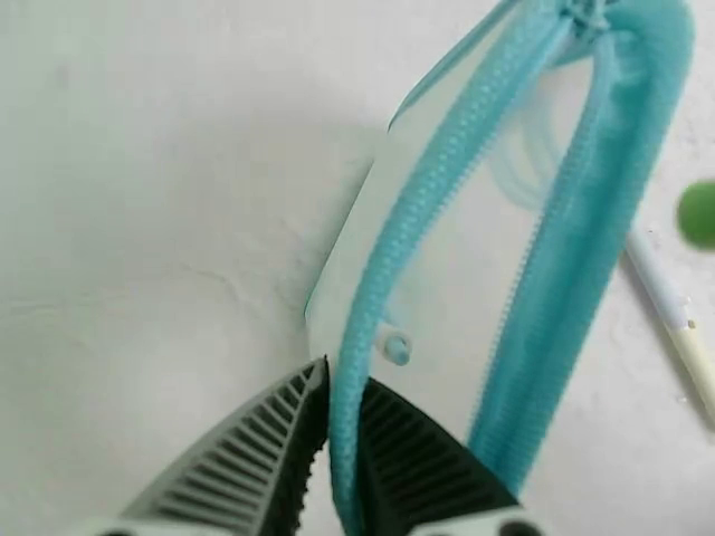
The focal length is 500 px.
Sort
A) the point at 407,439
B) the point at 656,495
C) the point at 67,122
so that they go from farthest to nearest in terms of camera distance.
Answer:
1. the point at 67,122
2. the point at 656,495
3. the point at 407,439

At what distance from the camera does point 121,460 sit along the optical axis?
0.298 m

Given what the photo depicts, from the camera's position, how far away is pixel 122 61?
1.086 ft

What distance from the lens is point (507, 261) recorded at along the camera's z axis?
0.975ft

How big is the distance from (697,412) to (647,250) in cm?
9.4

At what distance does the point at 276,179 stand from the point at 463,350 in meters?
0.153

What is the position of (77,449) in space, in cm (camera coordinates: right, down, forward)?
(-16.6, 10.7, 30.1)

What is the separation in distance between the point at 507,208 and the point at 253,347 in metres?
0.171

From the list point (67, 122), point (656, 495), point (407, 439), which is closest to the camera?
point (407, 439)

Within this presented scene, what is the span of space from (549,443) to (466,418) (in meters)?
0.048

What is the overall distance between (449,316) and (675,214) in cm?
14.0

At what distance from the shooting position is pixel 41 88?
33.5cm

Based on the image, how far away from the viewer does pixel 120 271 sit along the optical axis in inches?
12.28

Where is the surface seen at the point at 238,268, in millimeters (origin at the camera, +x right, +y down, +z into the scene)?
(-72, 0, 307)

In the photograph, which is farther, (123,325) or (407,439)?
(123,325)

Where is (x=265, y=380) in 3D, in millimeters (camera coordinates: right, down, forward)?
(-54, 66, 298)

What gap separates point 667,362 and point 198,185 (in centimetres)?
29.4

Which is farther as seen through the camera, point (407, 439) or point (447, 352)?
point (447, 352)

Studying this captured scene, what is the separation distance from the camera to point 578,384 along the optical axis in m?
0.287

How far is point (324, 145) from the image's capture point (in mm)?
311

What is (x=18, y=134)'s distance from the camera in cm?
33.2

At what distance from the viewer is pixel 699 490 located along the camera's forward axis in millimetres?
276

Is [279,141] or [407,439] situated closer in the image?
[407,439]
